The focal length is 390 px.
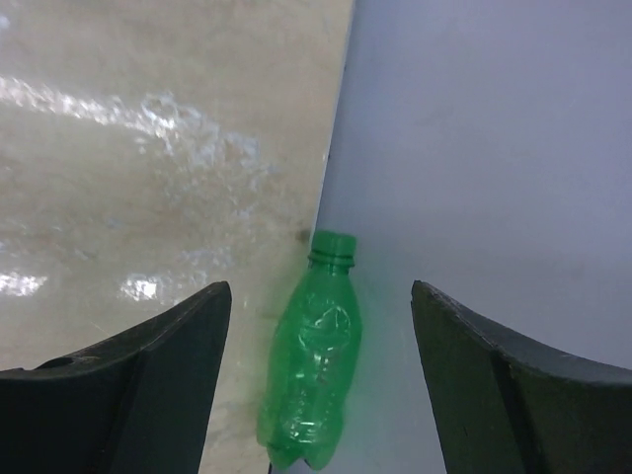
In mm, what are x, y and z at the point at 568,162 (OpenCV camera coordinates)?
(105, -34, 165)

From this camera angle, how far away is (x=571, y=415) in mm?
53

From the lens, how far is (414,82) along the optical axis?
252mm

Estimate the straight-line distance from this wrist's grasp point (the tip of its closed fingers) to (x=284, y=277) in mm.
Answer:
142

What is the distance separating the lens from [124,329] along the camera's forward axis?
242mm

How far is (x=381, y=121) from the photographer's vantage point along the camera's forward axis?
278 mm

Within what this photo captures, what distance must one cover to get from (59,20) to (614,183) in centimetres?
27.0

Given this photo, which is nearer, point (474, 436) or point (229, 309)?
point (474, 436)

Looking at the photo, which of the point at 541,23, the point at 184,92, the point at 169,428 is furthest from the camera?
the point at 184,92

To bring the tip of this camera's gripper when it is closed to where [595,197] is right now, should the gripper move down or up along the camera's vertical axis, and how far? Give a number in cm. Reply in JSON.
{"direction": "up", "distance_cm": 3.6}

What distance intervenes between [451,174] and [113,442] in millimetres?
201

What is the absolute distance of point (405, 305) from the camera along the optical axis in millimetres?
242

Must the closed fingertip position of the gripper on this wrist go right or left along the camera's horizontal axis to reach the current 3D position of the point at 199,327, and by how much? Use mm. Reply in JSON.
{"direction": "left", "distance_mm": 34}

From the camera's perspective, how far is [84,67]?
207 millimetres

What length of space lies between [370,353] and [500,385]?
0.197m

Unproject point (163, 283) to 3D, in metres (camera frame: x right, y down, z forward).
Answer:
(-0.103, 0.026, 0.248)

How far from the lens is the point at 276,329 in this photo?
0.283 meters

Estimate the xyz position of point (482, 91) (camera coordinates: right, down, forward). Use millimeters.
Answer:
(85, -81, 206)

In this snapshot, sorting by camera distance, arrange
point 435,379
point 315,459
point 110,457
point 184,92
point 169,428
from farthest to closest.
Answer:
point 315,459 → point 184,92 → point 435,379 → point 169,428 → point 110,457

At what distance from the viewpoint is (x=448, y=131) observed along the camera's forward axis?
0.223 metres

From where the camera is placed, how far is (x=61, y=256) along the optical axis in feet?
0.716

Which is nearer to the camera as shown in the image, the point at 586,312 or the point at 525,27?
the point at 586,312

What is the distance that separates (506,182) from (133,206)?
0.680 ft

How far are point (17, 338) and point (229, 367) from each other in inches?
5.06

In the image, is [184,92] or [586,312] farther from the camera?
[184,92]

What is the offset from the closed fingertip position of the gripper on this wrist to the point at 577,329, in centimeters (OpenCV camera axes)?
(10.4, 1.7, 0.7)

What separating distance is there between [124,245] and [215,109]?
0.101m
